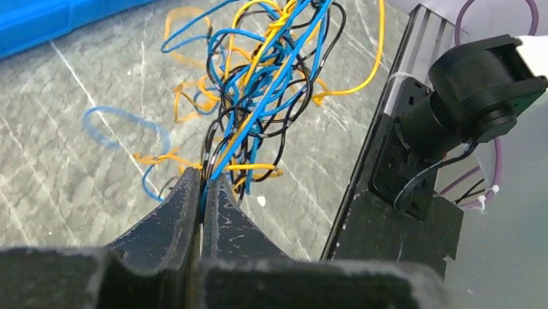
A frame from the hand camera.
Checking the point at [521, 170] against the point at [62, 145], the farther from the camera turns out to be the point at [521, 170].
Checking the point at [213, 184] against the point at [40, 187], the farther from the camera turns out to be the point at [40, 187].
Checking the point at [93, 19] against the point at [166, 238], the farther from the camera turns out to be the point at [93, 19].
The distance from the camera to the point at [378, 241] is 43 cm.
